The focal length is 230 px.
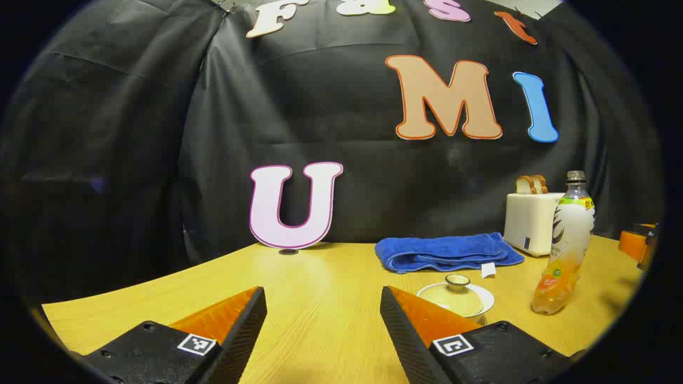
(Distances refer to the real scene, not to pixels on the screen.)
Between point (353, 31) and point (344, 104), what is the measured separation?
0.36 m

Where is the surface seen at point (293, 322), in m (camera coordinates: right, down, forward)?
(-0.060, 0.196, 0.248)

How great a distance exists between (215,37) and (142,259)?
103.6 centimetres

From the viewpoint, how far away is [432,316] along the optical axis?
10.0cm

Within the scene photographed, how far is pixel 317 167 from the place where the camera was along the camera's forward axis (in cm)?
68.9

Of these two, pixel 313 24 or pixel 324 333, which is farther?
pixel 313 24

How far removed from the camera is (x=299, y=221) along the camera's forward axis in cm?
69.3

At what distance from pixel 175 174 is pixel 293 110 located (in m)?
0.48

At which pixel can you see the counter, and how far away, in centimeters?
[311,357], 17.4 centimeters

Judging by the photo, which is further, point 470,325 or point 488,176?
point 488,176

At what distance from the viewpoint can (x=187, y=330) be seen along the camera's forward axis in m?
0.07

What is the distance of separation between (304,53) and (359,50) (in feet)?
0.65

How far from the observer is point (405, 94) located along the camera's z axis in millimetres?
613

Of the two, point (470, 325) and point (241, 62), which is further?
point (241, 62)

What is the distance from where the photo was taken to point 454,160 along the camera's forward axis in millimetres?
607

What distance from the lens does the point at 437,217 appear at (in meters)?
0.63

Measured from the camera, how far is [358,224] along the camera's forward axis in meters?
0.67

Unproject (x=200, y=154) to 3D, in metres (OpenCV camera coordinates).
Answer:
(-0.470, -0.145, 0.641)
